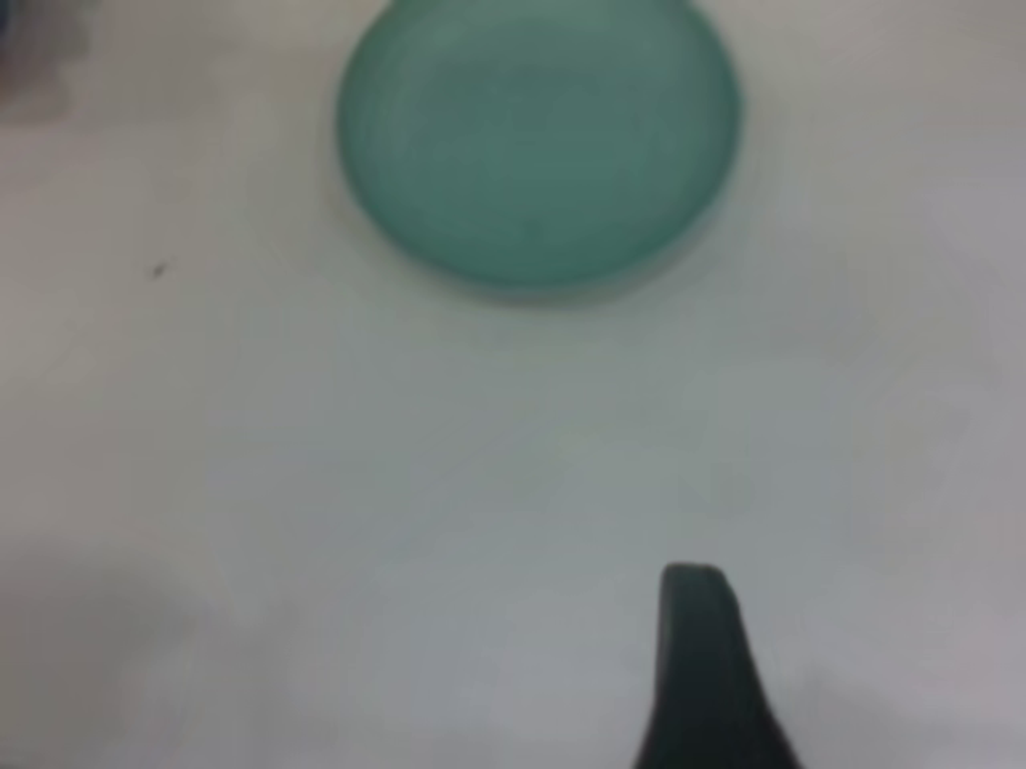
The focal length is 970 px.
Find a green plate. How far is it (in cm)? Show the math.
Location: (541, 143)
Edges: (339, 146), (736, 146)
Apparent size = 736 - 339 = 397 px
True size ≈ 19.7 cm
Depth = focal length * true size / apparent size = 970 * 19.7 / 397 = 48.1 cm
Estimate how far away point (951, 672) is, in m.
0.404
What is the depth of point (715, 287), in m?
0.467
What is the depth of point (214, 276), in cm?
49.1
